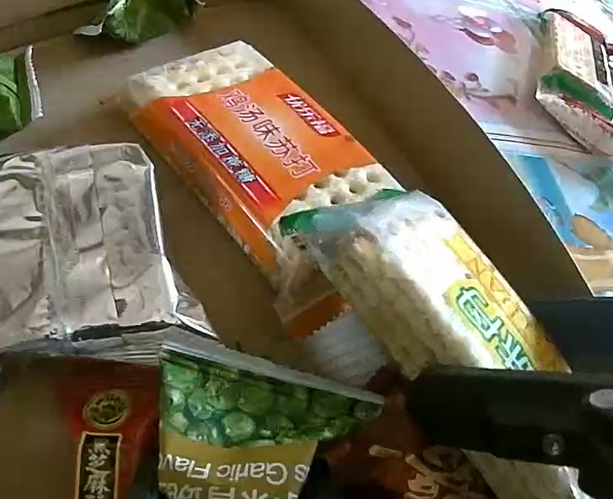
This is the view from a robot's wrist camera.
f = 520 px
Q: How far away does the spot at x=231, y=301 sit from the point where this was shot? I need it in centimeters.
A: 16.2cm or so.
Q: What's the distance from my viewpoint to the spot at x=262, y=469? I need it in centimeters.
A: 9.9cm, roughly.
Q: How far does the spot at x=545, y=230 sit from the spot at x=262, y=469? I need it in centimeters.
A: Around 13.0cm, point to point.
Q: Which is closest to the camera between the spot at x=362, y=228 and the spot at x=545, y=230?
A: The spot at x=362, y=228, I think.
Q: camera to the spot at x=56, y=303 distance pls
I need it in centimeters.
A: Roughly 12.4cm.
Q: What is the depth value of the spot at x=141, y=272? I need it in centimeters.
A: It's about 13.4cm away.
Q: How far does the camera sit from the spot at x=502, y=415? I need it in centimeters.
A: Somewhere near 9.4cm.
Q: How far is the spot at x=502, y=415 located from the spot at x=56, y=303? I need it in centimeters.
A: approx 11.1cm
